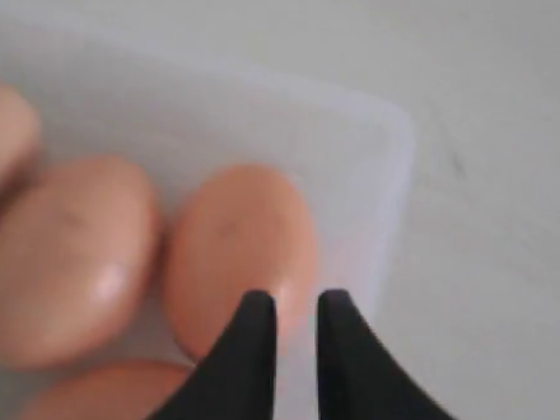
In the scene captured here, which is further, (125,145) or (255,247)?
(125,145)

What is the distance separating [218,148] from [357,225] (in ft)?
0.18

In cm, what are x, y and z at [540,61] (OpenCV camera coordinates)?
(10.3, -5.9, 24.4)

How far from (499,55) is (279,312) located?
149mm

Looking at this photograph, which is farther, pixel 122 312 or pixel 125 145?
pixel 125 145

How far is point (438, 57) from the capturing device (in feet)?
0.77

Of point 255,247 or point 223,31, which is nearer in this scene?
point 255,247

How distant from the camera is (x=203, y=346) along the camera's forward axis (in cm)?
15.5

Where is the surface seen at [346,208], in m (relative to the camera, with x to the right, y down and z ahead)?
(0.023, -0.001, 0.217)

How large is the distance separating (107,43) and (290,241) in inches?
4.02

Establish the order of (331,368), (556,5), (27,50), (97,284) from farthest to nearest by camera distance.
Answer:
(556,5), (27,50), (97,284), (331,368)

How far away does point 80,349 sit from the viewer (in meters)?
0.15

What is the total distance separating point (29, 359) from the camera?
144 millimetres

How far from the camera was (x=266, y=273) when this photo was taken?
0.15m

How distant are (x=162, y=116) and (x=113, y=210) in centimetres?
6.2

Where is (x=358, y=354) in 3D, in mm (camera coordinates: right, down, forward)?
(11, 21, 93)

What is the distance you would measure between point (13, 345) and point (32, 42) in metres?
0.11

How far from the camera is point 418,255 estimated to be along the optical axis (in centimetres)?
22.0

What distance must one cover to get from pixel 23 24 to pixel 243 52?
0.237 ft

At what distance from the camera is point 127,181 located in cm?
16.7

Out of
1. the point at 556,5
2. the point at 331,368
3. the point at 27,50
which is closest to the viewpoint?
the point at 331,368

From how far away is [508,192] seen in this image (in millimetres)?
231

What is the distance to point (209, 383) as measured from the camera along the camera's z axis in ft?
0.28
